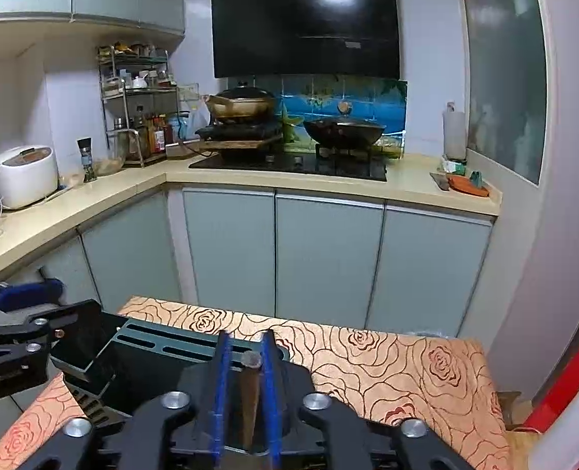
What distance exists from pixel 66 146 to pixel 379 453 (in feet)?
4.53

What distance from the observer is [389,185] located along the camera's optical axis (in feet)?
3.21

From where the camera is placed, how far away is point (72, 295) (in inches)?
29.12

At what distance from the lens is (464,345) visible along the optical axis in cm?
45.3

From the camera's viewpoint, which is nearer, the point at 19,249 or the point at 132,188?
the point at 19,249

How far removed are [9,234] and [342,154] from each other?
1.21 metres

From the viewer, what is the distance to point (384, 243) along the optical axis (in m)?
1.02

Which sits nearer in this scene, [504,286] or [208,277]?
[504,286]

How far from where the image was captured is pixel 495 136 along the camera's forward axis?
924mm

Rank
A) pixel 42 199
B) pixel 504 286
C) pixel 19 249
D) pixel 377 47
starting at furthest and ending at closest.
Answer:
pixel 377 47 > pixel 42 199 > pixel 504 286 > pixel 19 249

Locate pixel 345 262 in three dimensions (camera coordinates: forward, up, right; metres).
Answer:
(1.083, -0.093, 0.194)

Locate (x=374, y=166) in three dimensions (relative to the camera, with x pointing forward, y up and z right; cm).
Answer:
(118.4, 26.9, 33.6)

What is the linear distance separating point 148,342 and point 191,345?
0.130 ft

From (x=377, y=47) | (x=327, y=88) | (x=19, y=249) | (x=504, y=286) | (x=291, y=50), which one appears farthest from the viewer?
(x=327, y=88)

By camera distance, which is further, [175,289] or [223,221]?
[175,289]

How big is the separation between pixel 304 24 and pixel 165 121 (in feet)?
2.67

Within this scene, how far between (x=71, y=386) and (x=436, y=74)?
5.240ft

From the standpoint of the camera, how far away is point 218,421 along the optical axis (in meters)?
0.07

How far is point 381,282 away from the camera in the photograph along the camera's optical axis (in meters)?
1.08

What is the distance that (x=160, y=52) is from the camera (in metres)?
1.35

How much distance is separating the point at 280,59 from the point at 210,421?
1.46m

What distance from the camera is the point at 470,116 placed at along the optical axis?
3.921 ft

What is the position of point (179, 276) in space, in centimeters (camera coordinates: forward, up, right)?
(131.8, -17.9, -47.8)
